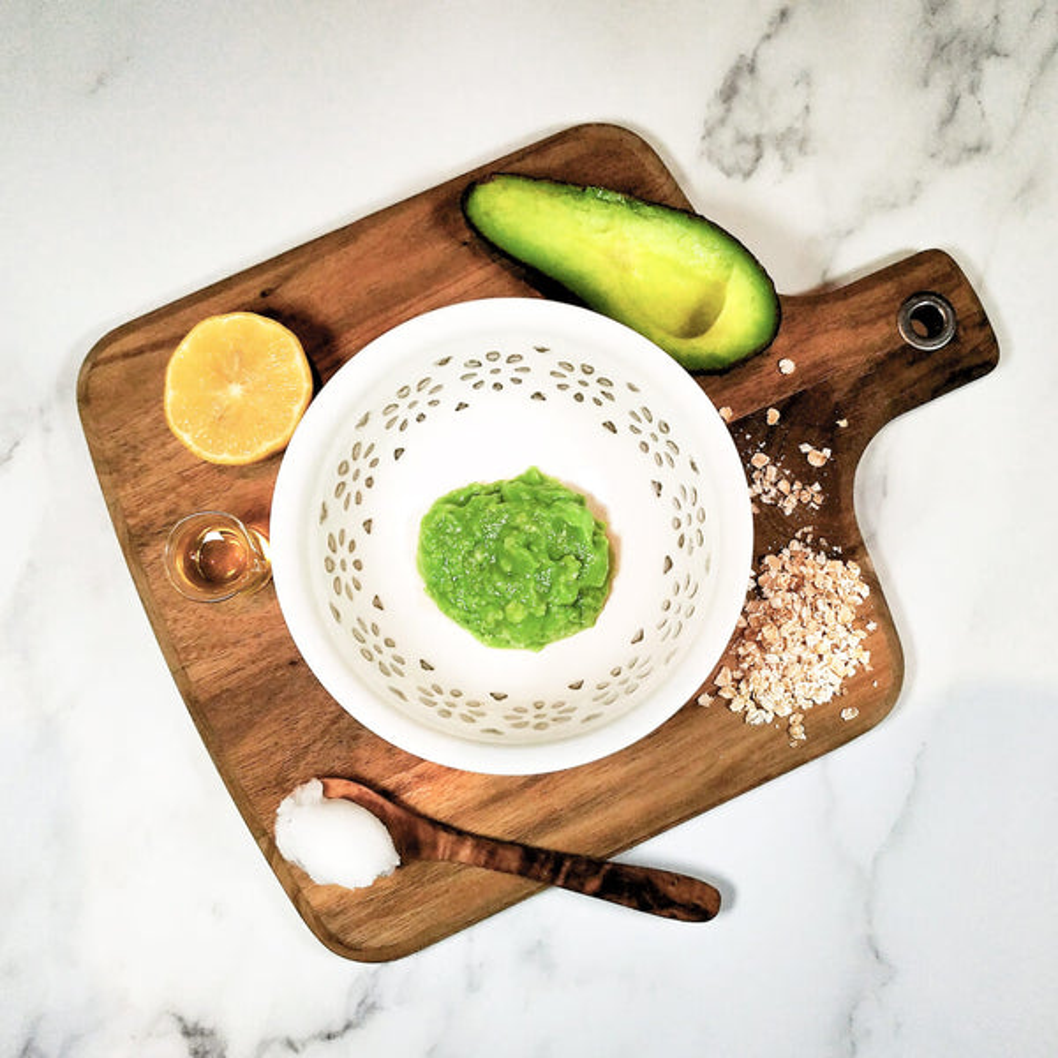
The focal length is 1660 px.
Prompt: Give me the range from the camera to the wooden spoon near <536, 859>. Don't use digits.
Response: twenty-five inches

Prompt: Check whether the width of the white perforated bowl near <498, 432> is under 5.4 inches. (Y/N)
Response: N

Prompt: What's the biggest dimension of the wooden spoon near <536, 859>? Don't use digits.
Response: six inches

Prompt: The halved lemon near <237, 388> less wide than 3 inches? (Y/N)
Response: Y

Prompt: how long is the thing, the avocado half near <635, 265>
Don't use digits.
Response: five inches

